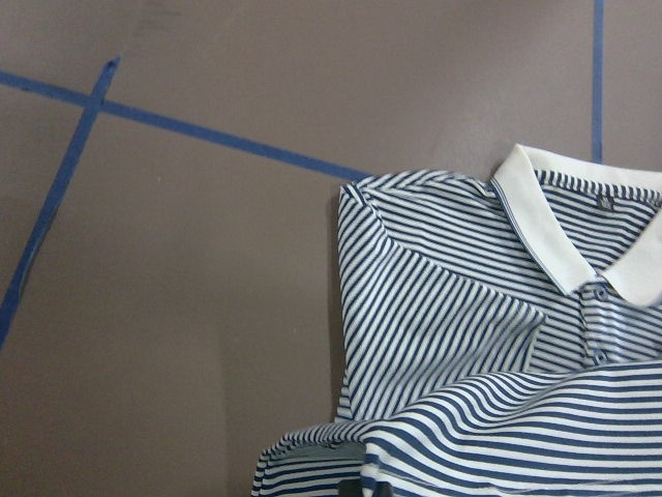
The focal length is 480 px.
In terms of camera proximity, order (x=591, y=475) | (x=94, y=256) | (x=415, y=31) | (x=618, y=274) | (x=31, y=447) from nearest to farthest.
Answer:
1. (x=591, y=475)
2. (x=31, y=447)
3. (x=94, y=256)
4. (x=618, y=274)
5. (x=415, y=31)

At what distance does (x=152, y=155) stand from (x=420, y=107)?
206mm

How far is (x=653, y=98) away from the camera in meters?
0.425

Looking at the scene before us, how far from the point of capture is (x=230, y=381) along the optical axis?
0.295 metres

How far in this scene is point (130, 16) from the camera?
36.8cm

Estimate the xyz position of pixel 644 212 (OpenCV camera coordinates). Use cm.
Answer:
(24.4, -3.0, 37.4)

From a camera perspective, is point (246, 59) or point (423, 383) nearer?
point (423, 383)

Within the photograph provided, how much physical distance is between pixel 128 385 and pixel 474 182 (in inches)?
10.66

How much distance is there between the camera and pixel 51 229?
1.010ft

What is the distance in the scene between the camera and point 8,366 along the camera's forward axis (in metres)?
0.280

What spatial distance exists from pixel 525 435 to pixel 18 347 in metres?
0.288

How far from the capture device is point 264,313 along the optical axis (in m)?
0.312

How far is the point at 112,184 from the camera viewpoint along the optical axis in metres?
0.323

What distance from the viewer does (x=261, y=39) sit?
1.246 feet

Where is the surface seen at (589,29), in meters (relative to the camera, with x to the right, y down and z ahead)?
(0.236, -0.203, 0.439)

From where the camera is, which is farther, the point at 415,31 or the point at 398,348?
the point at 415,31

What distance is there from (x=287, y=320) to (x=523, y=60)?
11.94 inches

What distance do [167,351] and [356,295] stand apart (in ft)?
0.407

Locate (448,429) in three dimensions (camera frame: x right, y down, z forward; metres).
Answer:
(0.053, 0.081, 0.219)

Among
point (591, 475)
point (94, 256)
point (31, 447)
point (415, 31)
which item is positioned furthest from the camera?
point (415, 31)

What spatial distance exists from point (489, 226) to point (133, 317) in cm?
25.0

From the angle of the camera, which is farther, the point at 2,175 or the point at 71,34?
the point at 71,34

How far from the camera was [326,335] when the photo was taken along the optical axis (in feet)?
1.027
